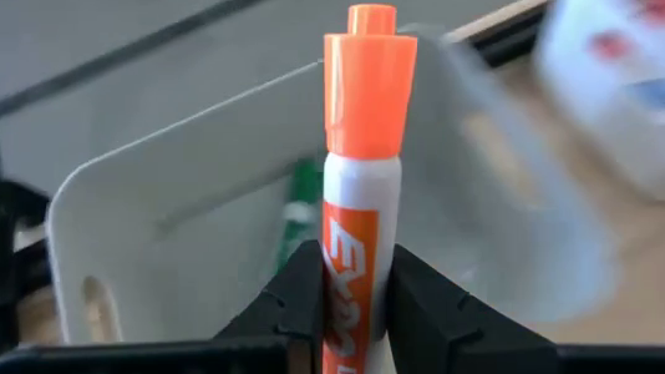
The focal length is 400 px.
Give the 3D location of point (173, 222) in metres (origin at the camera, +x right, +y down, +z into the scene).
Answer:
(-0.093, 0.021, 0.232)

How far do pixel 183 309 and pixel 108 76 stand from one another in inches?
53.84

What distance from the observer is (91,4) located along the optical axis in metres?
1.471

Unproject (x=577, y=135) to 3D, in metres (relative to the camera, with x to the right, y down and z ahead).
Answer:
(0.149, -0.032, 0.249)

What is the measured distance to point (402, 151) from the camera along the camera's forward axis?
25.0 cm

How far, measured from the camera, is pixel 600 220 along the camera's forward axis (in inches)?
8.99

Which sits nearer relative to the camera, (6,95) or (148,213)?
(148,213)

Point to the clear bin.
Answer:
[168, 223]

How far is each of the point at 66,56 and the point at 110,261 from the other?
1536mm

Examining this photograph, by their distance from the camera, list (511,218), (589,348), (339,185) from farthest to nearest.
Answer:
1. (511,218)
2. (339,185)
3. (589,348)

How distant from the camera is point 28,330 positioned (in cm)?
22.7

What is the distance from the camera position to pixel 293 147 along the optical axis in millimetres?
227

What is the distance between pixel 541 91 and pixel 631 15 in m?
0.079

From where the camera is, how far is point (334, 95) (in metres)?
0.074

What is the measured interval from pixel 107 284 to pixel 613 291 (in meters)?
0.253

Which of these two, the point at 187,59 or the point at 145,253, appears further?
the point at 187,59

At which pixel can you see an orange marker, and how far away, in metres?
(364, 150), 0.074 metres

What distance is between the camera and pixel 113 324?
0.176 metres

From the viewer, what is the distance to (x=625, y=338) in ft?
0.672
